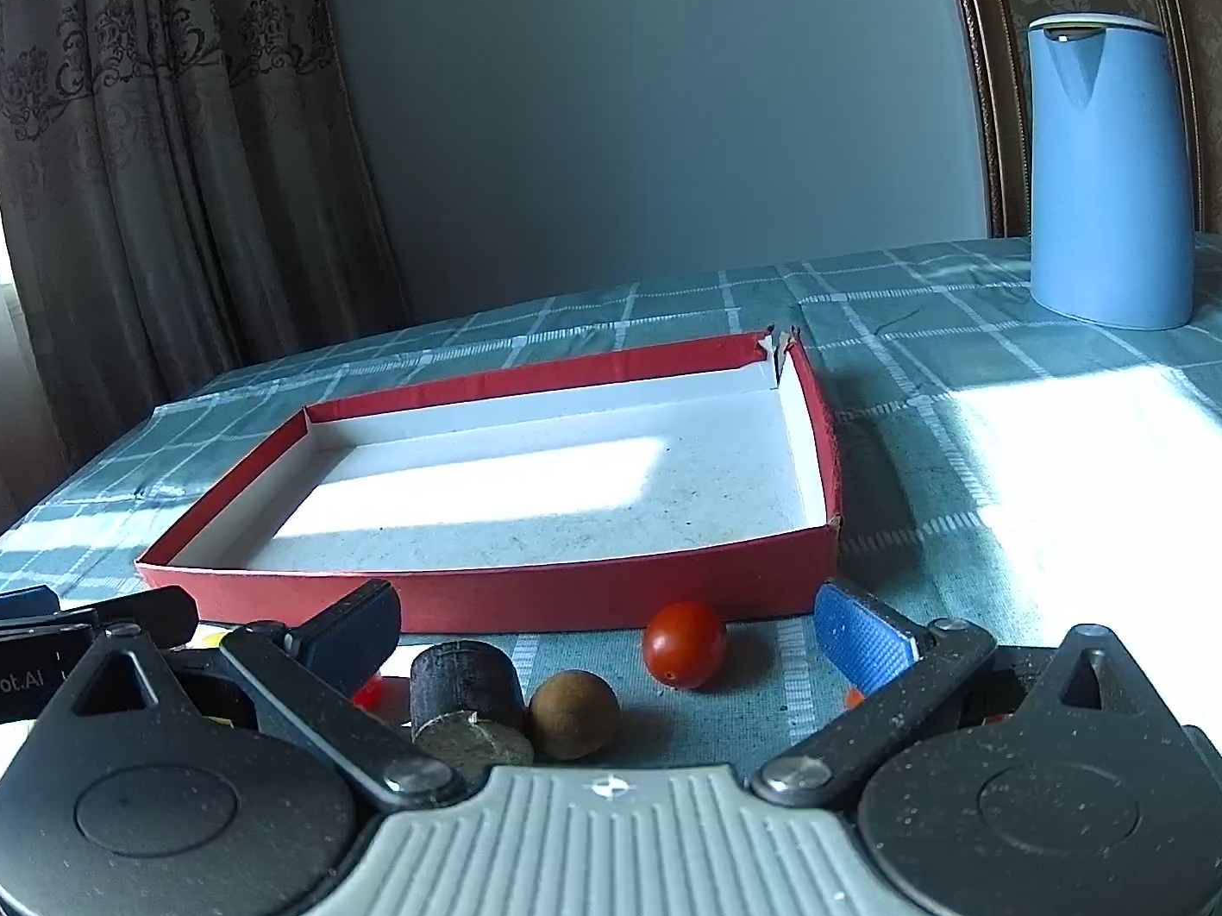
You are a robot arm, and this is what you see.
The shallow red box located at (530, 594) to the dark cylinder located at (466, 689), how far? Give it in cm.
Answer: Measured in 3D, the distance from the shallow red box located at (530, 594) to the dark cylinder located at (466, 689) is 5.0 centimeters.
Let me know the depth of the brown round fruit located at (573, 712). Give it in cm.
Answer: The brown round fruit located at (573, 712) lies at roughly 16.4 centimeters from the camera.
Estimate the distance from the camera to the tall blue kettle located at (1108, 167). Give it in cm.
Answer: The distance from the camera to the tall blue kettle located at (1108, 167) comes out to 32.1 centimeters.
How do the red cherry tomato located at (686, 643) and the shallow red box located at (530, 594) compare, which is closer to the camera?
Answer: Out of the red cherry tomato located at (686, 643) and the shallow red box located at (530, 594), closest to the camera is the red cherry tomato.
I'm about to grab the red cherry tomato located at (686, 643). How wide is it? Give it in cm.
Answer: The red cherry tomato located at (686, 643) measures 2.6 centimeters across.
